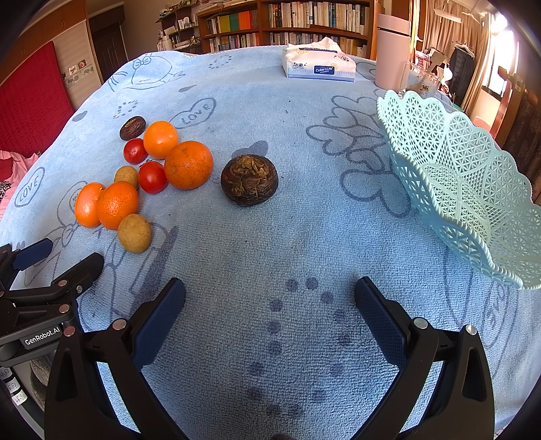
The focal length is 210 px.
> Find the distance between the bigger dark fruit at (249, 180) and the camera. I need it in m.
The depth is 0.132 meters.
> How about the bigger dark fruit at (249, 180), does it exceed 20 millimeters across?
yes
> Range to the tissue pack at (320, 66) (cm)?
Approximately 27.4 centimeters.
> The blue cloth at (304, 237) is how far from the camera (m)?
Its depth is about 0.128 meters.
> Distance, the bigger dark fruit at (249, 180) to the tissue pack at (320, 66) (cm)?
Somewhere around 29.4 centimeters.
